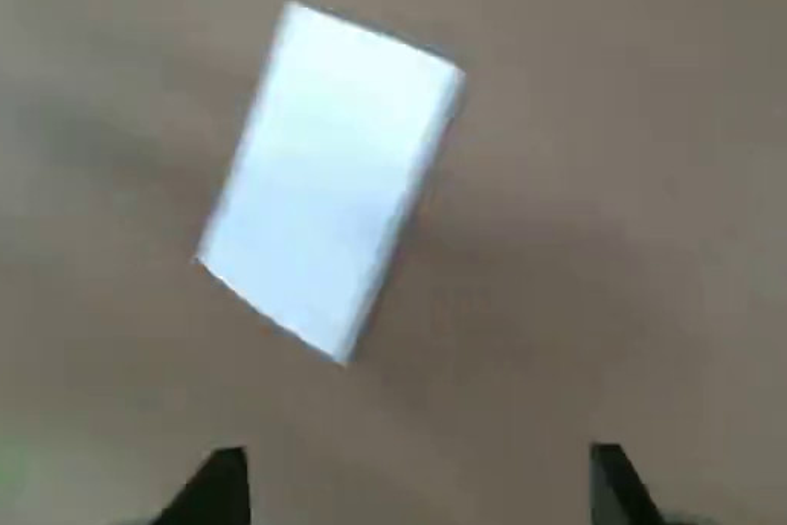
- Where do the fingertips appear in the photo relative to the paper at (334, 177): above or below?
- Below.
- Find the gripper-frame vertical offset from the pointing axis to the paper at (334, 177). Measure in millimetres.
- Up 69 mm.
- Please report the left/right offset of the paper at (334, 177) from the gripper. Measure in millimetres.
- Left 78 mm.
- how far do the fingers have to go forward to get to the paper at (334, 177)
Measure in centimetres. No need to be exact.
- 27 cm.
